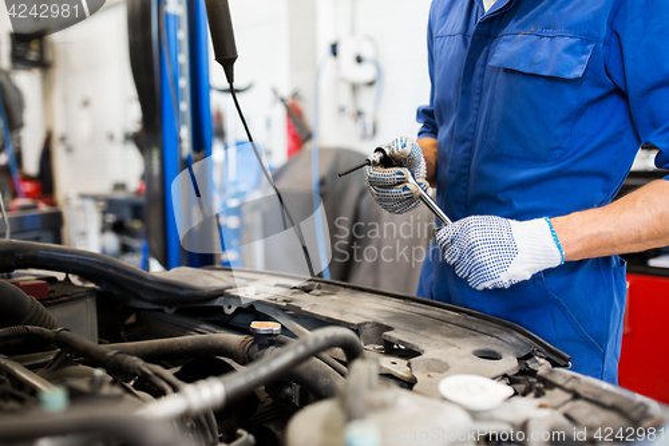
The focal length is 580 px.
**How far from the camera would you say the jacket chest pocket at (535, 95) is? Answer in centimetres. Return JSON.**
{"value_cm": 81.5}

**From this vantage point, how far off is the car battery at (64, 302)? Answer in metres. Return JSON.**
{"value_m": 0.827}

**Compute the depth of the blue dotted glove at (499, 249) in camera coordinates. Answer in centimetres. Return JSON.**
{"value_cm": 74.6}

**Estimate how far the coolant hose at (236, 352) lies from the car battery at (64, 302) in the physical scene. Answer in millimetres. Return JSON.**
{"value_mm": 318}

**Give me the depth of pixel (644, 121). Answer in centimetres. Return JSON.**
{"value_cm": 75.7}

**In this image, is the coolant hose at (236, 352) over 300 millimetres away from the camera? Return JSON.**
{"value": true}

